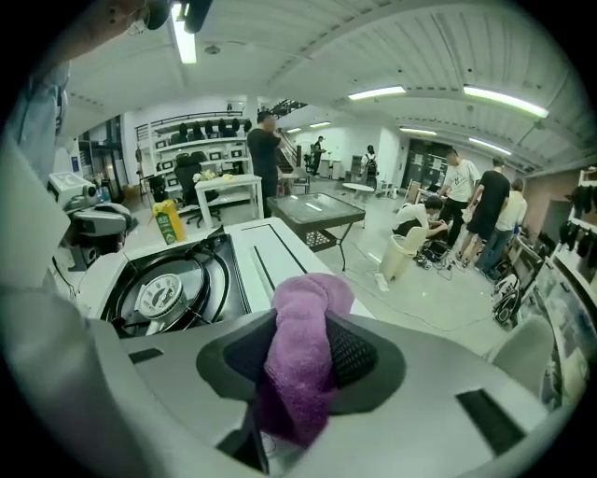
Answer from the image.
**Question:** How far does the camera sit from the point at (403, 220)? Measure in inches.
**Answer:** 69.3

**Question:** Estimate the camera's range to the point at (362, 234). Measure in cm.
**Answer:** 210.6

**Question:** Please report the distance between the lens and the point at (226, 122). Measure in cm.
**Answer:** 203.4

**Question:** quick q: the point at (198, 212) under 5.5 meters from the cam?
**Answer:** Yep.

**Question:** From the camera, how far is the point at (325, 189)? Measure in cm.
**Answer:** 468.3

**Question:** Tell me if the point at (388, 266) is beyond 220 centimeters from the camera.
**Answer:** Nope.

